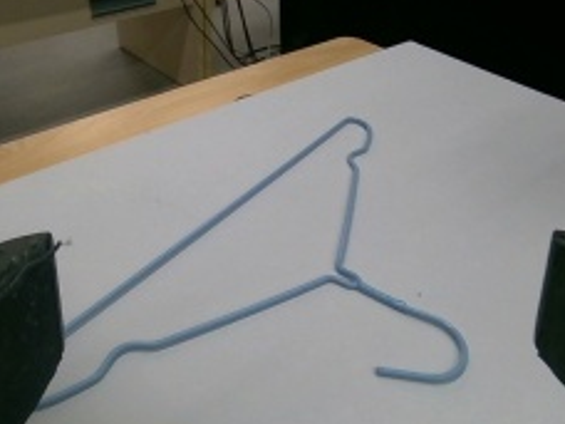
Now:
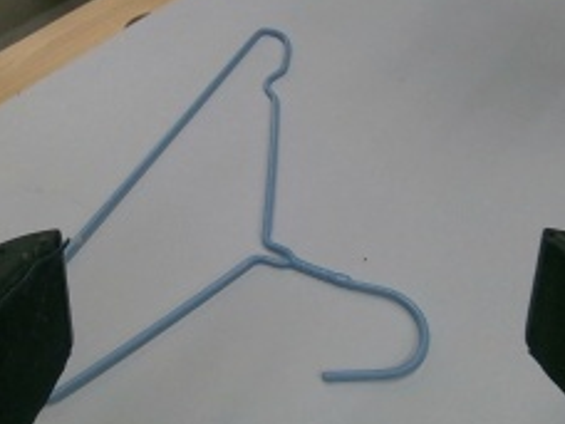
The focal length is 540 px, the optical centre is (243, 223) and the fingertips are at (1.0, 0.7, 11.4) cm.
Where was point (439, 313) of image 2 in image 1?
[480, 341]
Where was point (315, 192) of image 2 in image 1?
[383, 239]
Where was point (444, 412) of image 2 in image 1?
[477, 414]
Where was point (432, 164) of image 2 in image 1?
[484, 235]
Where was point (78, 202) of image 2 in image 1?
[188, 215]
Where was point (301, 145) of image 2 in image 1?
[374, 204]
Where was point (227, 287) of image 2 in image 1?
[301, 295]
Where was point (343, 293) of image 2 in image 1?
[398, 315]
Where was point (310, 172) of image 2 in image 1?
[380, 225]
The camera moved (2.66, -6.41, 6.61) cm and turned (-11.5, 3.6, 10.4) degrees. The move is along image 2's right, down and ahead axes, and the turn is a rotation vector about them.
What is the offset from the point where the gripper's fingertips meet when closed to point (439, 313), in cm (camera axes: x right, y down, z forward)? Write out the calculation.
In image 1: (480, 341)
Lens distortion: small
Without the rotation = (480, 341) rotated by (11.5, -3.6, -10.4) degrees = (444, 190)
Parallax in y = 190 - 313 = -123 px
Pixels from centre = 190 - 223 = -33 px
Depth = (focal length × move down - pixels from centre × move ahead) / parallax = (540 × (-6.41) - (-33) × 6.61) / (-123) = (-3461.4 - (-218.13)) / (-123) = -3243.27 / (-123) = 26.4 cm
Right of the camera = (x - centre x) × depth / focal length = (439 - 243) × 26.4 / 540 = 9.6 cm
Down from the camera = (y - centre y) × depth / focal length = (313 - 223) × 26.4 / 540 = 4.4 cm
Offset = (right, down, depth) - fingertips = (9.6, 4.4, 26.4) - (1.0, 0.7, 11.4) = (8.6, 3.7, 15.0) cm
Between the fingers? no
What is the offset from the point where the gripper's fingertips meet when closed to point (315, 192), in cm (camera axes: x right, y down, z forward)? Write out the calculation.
In image 1: (383, 239)
Lens distortion: small
Without the rotation = (383, 239) rotated by (11.5, -3.6, -10.4) degrees = (340, 108)
Parallax in y = 108 - 192 = -84 px
Pixels from centre = 108 - 223 = -115 px
Depth = (focal length × move down - pixels from centre × move ahead) / parallax = (540 × (-6.41) - (-115) × 6.61) / (-84) = (-3461.4 - (-760.15)) / (-84) = -2701.25 / (-84) = 32.2 cm
Right of the camera = (x - centre x) × depth / focal length = (315 - 243) × 32.2 / 540 = 4.3 cm
Down from the camera = (y - centre y) × depth / focal length = (192 - 223) × 32.2 / 540 = -1.8 cm
Offset = (right, down, depth) - fingertips = (4.3, -1.8, 32.2) - (1.0, 0.7, 11.4) = (3.3, -2.5, 20.8) cm
Between the fingers? no
